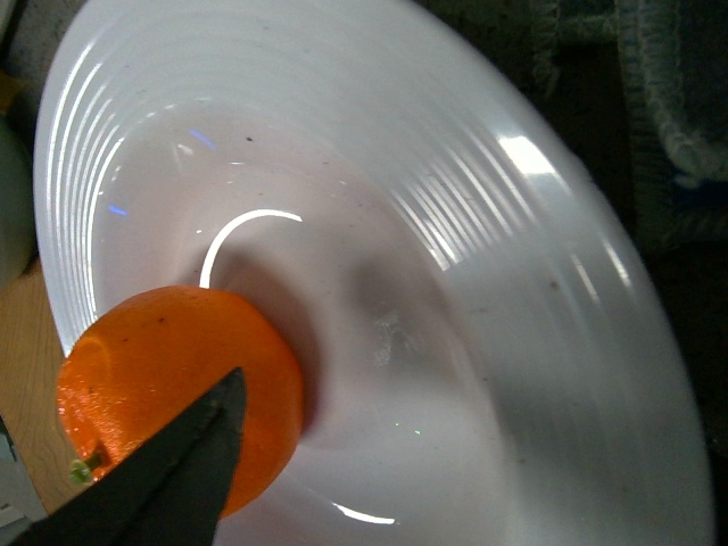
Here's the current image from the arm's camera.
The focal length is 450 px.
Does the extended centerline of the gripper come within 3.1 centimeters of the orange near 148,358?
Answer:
No.
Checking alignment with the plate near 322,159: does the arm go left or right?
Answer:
left
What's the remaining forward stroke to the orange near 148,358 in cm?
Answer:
1.6
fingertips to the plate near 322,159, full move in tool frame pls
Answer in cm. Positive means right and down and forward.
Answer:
[-1.7, -4.2, 2.4]
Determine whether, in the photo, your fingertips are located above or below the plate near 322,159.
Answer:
Below.
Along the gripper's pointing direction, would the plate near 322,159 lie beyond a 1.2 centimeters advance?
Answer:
Yes.
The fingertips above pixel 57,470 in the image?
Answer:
Yes.
